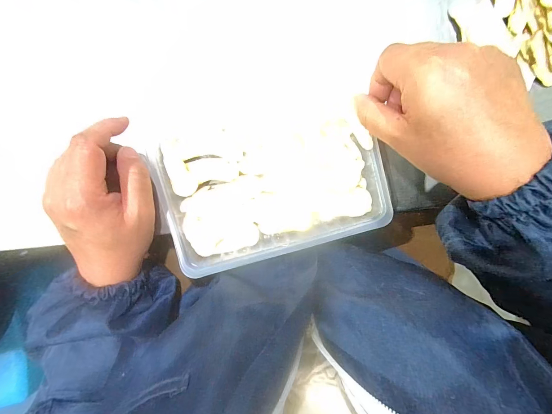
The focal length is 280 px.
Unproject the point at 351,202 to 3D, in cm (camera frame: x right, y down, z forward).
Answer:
(7.5, -0.4, 27.9)

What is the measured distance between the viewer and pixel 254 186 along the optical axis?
0.27m

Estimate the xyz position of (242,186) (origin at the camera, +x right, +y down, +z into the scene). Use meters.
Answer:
(-0.032, -0.020, 0.270)

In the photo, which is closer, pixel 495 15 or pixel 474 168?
pixel 474 168

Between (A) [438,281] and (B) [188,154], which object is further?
(B) [188,154]

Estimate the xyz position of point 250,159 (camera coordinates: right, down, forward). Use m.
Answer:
(-0.025, -0.047, 0.272)

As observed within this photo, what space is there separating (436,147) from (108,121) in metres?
0.24

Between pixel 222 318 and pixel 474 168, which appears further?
pixel 222 318

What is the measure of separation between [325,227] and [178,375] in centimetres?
17.1

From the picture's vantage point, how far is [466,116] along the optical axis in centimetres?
16.3

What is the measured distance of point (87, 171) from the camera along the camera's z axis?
0.21 m

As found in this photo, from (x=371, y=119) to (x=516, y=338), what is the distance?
17.9 centimetres

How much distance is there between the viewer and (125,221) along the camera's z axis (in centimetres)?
22.8

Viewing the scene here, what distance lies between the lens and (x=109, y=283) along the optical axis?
0.24 metres

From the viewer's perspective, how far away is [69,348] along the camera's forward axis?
234mm

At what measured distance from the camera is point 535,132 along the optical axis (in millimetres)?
162

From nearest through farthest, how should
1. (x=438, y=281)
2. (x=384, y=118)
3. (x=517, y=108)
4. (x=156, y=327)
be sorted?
(x=517, y=108)
(x=384, y=118)
(x=438, y=281)
(x=156, y=327)

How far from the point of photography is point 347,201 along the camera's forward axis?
279 millimetres

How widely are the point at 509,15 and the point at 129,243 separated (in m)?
0.41

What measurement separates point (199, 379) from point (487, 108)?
0.24m

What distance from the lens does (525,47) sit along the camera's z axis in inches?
10.90

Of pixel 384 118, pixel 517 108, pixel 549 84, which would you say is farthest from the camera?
pixel 549 84

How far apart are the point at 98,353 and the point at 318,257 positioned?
21.3 centimetres
